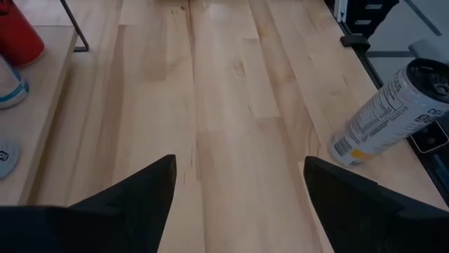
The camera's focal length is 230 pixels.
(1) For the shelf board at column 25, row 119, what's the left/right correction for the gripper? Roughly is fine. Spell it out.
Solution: left ten inches
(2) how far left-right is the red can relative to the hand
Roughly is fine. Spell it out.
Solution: left eleven inches
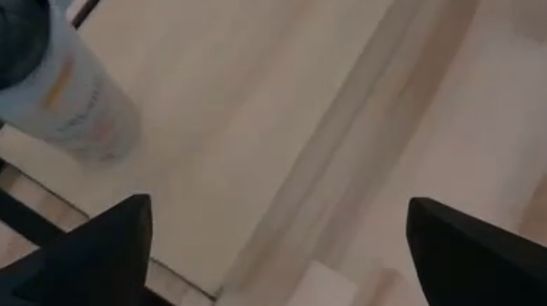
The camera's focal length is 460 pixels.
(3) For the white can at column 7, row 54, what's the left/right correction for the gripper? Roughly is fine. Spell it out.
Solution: left four inches
